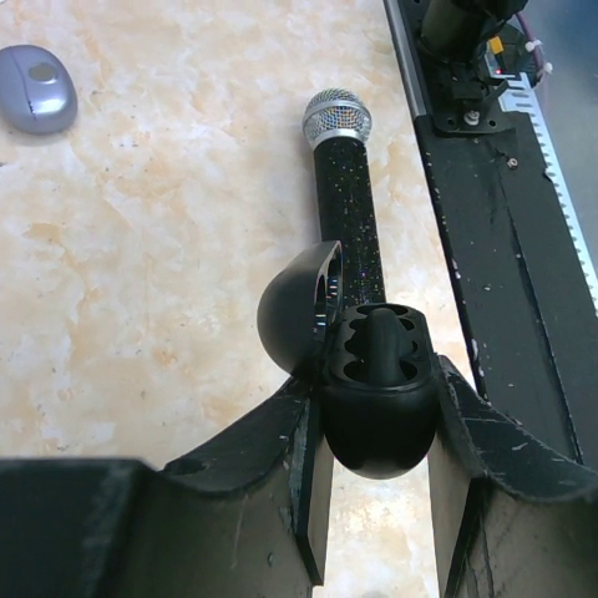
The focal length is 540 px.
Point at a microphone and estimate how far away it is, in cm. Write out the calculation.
Pixel: (335, 115)
Edges: (318, 200), (372, 196)
Size in the image = sqrt((372 - 318)^2 + (200 - 196)^2) = 54 px
Actual size ≈ 3.8 cm
Distance from the camera = focal length * actual size / size in the image = 540 * 3.8 / 54 = 38.0 cm
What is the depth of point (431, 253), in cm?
42.1
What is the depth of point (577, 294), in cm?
43.8
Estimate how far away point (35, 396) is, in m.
0.309
